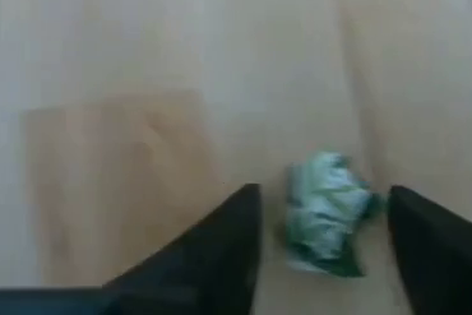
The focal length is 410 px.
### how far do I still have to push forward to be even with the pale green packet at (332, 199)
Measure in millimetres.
Roughly 6 millimetres.

